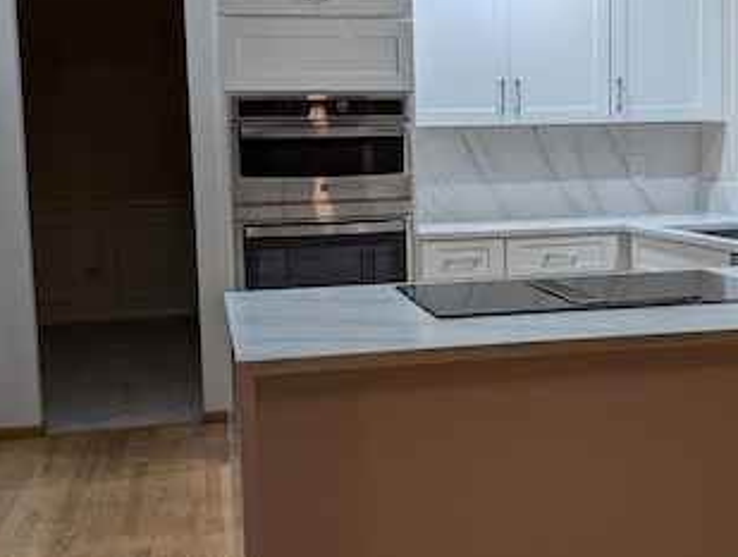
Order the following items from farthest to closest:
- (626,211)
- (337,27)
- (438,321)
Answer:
(626,211), (337,27), (438,321)

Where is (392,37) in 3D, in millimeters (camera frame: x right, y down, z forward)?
(97, -949, 3989)

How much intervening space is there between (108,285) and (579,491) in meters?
5.88

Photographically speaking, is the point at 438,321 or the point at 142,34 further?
the point at 142,34

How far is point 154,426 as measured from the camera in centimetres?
464

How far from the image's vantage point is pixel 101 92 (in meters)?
7.46

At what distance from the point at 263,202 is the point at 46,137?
3956 mm

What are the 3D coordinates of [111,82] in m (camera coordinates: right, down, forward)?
(-1.83, -1.41, 7.45)

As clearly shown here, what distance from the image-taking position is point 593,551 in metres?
2.11

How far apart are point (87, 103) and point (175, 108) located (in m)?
0.61

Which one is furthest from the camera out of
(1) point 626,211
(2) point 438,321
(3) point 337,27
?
(1) point 626,211

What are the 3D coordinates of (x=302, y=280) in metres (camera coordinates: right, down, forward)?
(-0.26, 0.01, 4.03)

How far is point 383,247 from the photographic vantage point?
4.07 metres

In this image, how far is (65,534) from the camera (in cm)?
337

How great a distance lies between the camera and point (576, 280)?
2457 mm

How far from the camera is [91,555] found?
3175mm

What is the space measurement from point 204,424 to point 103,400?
77 cm

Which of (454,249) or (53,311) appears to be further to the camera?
(53,311)

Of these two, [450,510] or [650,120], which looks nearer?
[450,510]

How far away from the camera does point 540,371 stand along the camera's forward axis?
2037 mm

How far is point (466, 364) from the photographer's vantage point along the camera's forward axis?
2.01 m

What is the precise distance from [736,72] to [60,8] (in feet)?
16.0

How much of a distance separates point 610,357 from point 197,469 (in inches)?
91.0
